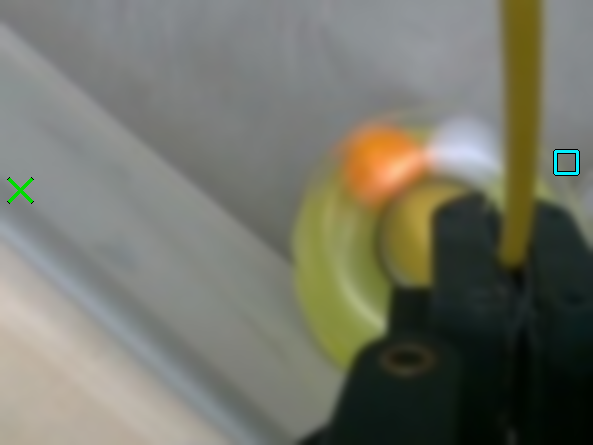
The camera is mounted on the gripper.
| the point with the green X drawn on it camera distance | 13.6 centimetres |
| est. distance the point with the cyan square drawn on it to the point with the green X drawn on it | 22.1 centimetres |
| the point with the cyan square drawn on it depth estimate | 28.1 centimetres |
